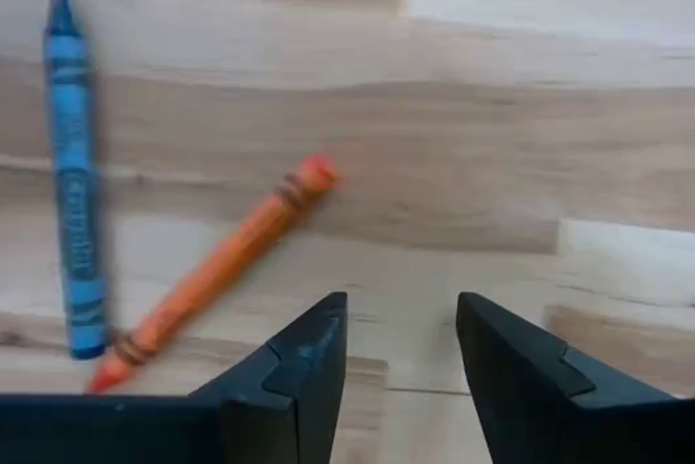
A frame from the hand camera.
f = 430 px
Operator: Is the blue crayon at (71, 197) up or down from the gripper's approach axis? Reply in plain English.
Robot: For pointing at the blue crayon at (71, 197), the required vertical shift in the end effector's frame is up.
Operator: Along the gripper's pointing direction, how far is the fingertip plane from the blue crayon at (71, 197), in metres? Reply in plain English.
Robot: Along the tool axis, the blue crayon at (71, 197) sits beyond the tool tip by 0.01 m.
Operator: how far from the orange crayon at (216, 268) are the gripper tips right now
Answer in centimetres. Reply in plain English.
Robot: Measured at the fingertips, my distance to the orange crayon at (216, 268) is 5 cm.
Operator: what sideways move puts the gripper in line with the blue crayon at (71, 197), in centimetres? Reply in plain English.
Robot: The left-right offset of the blue crayon at (71, 197) with respect to the end effector is 9 cm left.
